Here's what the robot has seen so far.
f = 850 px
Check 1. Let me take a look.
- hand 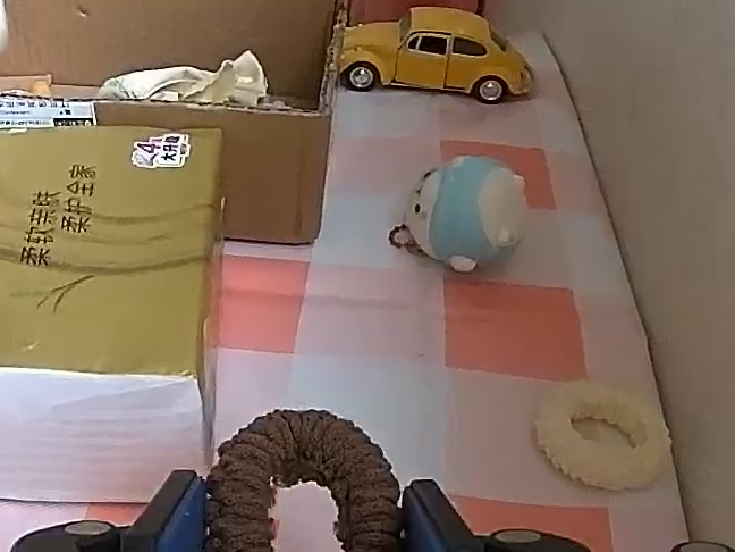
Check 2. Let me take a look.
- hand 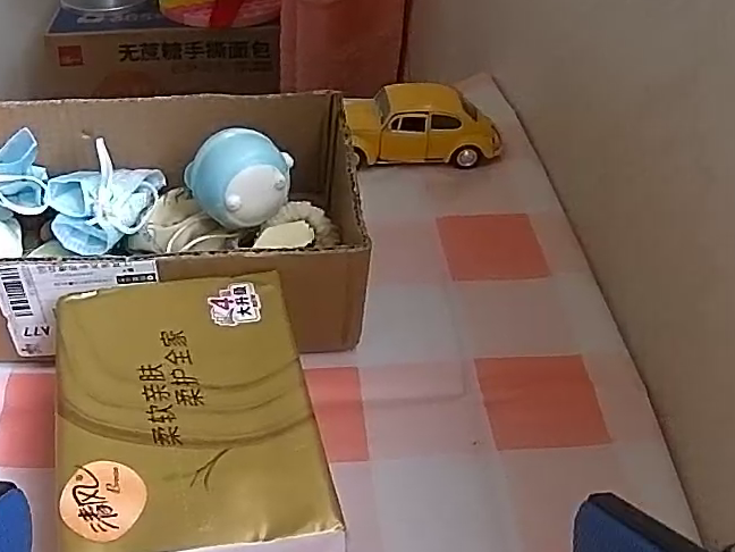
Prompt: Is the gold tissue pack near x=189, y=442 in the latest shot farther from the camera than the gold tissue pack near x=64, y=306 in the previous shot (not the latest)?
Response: Yes.

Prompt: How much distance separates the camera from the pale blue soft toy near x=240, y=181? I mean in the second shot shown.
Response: 38.7 centimetres.

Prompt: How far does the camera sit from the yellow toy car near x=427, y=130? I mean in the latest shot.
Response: 51.1 centimetres.

